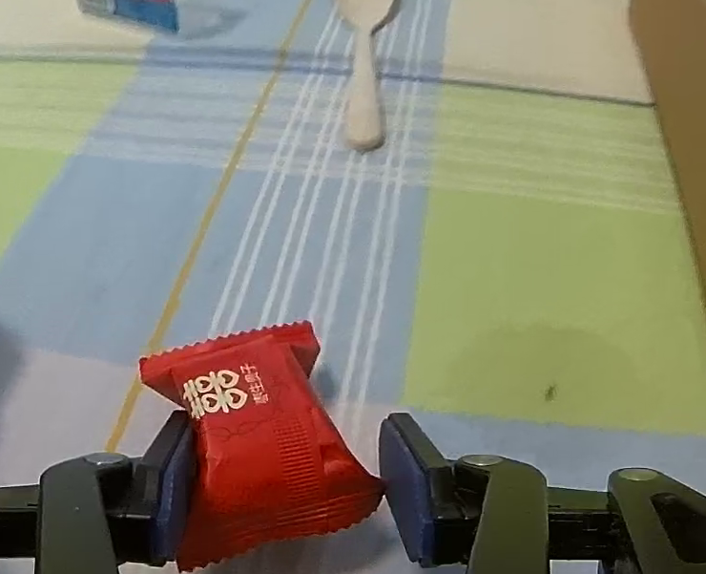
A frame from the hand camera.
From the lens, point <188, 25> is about 34.6 centimetres away.
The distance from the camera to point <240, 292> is 22.7 centimetres.
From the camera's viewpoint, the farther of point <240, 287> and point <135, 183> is point <135, 183>.
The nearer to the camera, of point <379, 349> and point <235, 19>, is point <379, 349>.
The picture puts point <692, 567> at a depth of 6.7 centimetres.
